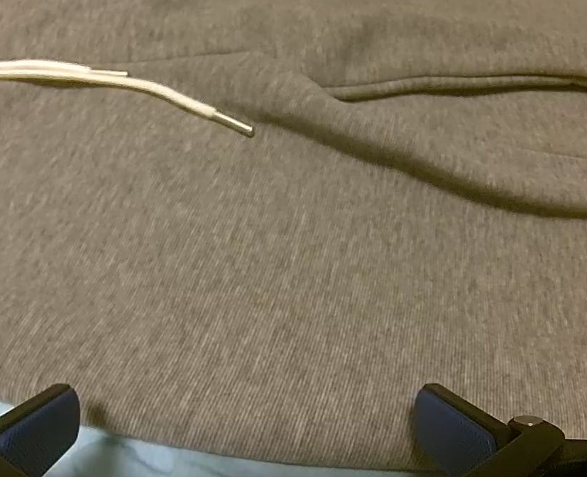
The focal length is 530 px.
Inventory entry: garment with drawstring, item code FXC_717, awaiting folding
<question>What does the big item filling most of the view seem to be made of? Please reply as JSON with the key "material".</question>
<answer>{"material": "fabric"}</answer>
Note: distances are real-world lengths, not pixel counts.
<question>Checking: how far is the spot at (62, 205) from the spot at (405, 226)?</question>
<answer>About 145 mm.</answer>
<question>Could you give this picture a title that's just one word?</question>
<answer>Drawstring</answer>
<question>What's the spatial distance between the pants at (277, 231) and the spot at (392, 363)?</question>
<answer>About 69 mm.</answer>
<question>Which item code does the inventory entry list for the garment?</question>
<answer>FXC_717</answer>
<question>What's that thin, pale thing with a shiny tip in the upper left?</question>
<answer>A cord with a metal tip</answer>
